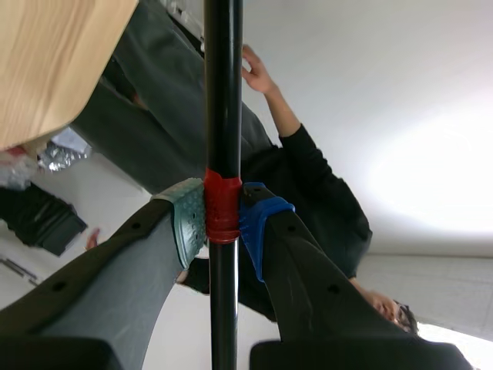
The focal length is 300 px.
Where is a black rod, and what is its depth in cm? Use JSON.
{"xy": [222, 92], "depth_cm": 10.5}
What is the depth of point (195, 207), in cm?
11.6
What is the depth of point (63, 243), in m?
2.04
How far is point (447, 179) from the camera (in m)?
1.67
